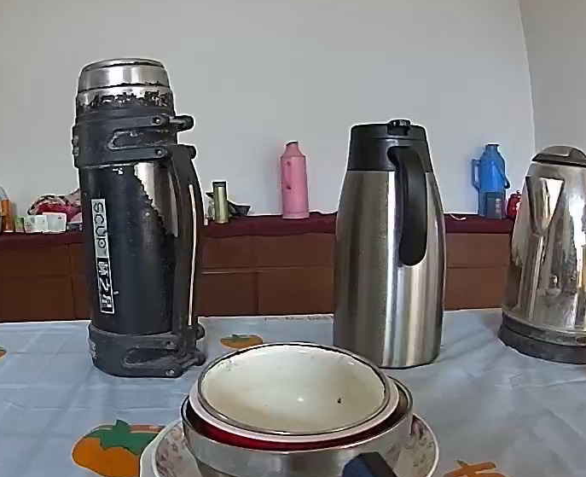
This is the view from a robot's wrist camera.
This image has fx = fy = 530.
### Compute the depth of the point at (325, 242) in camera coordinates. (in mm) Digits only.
2280

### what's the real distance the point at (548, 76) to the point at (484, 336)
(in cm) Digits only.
240.3

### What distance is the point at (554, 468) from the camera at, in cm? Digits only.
34.6

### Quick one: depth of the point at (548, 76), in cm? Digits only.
251.0

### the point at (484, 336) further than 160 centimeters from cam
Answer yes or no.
No

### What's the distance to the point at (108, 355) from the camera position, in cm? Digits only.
51.6

